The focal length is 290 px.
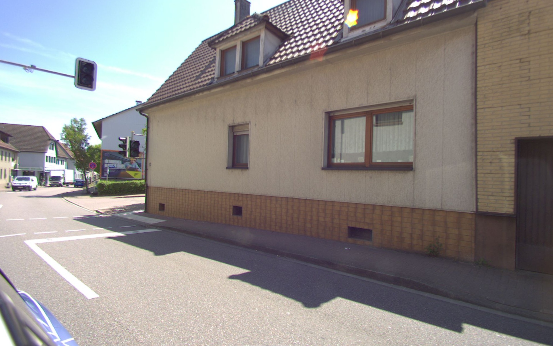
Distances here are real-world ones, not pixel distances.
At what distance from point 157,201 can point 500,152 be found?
11758mm

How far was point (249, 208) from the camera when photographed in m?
8.81

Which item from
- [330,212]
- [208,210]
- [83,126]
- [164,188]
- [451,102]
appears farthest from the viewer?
[83,126]

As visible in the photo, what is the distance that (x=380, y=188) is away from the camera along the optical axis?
6133 mm

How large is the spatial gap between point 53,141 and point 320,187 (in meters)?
75.1

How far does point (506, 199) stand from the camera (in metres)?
4.74

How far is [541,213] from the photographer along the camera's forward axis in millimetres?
4670

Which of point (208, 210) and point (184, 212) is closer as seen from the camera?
point (208, 210)

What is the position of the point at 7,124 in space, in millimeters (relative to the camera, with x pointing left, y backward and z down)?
(54688, -59347, -9606)

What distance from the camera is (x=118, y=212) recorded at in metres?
13.1

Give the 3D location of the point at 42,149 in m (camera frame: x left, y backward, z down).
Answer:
(46.99, -58.70, -4.53)

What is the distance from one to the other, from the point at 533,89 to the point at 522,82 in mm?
181

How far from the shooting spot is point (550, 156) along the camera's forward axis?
4.68m

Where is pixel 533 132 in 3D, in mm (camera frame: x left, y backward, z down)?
(-4149, -4562, -604)

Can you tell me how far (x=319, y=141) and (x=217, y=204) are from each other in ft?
14.3

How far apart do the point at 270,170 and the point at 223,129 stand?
2.48 meters

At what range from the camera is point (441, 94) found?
5.46m

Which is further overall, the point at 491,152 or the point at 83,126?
the point at 83,126

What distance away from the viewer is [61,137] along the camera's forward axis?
28.6m

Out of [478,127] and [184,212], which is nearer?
[478,127]

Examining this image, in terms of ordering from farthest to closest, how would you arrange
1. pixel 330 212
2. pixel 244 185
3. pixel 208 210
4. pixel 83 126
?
pixel 83 126, pixel 208 210, pixel 244 185, pixel 330 212

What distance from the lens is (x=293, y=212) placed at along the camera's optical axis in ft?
25.2

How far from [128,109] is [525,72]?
3136 centimetres
